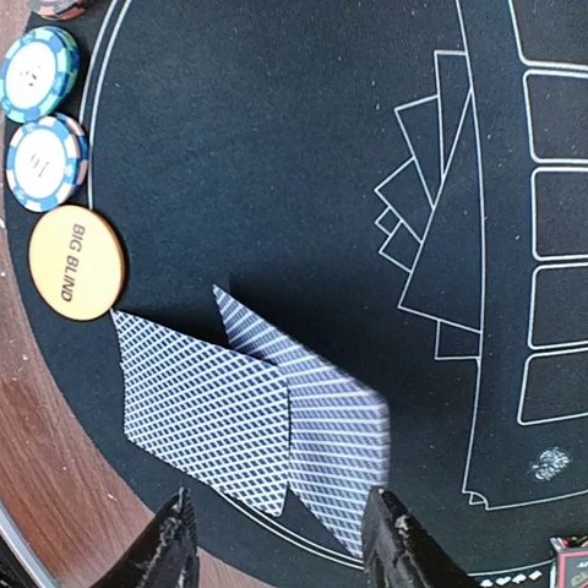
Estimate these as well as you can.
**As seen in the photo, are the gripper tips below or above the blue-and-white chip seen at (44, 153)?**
The gripper tips appear below the blue-and-white chip seen at (44, 153) in the photo.

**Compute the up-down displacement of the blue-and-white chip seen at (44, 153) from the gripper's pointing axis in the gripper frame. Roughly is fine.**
3in up relative to the gripper axis.

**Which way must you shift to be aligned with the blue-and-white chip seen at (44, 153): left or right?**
From what I can see, left.

